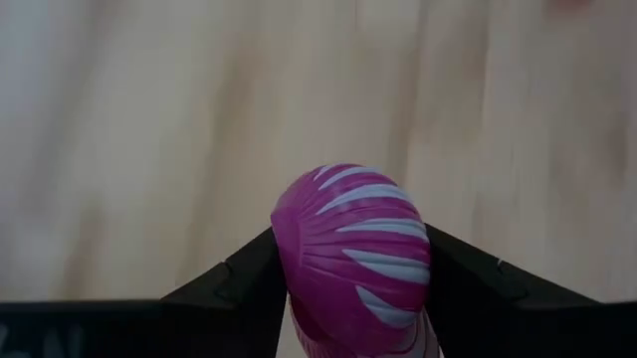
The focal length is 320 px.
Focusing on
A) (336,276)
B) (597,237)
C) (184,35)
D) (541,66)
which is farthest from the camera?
(184,35)

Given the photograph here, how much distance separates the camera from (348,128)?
0.751 feet

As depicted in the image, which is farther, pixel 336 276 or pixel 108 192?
pixel 108 192

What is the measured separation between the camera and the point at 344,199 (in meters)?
0.086

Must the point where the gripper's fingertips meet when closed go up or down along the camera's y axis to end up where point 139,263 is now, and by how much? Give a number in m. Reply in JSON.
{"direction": "down", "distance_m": 0.037}

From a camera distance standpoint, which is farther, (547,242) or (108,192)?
(108,192)

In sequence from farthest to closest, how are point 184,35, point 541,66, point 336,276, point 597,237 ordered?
1. point 184,35
2. point 541,66
3. point 597,237
4. point 336,276

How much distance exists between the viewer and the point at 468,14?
0.238 metres

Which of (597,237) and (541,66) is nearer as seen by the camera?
(597,237)

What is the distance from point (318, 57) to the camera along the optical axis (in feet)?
0.789

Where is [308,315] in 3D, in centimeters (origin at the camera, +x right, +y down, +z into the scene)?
(-0.3, 3.5, 8.4)

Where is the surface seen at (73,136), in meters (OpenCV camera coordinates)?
(-0.190, -0.035, 0.245)

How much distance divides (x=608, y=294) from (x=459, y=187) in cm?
10.9

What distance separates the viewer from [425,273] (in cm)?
8.3

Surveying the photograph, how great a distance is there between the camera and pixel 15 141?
0.812 ft

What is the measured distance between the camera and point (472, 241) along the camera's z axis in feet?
0.686

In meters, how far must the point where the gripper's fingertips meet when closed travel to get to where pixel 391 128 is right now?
0.136

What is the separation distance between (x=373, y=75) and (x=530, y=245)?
0.156m

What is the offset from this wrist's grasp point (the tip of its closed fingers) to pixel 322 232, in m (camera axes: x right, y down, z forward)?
(-0.010, -0.006, -0.027)

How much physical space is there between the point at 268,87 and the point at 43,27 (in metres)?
0.201

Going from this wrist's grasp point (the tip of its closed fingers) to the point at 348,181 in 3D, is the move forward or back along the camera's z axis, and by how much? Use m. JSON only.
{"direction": "back", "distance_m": 0.019}

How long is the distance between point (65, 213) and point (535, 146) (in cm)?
33.7

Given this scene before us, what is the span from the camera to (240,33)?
0.818ft

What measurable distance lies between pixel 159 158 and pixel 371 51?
0.175 m

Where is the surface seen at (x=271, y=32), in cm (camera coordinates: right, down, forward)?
(-3.8, -11.6, 24.7)

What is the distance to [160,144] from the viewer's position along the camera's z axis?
0.238m

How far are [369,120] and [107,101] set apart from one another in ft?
0.661
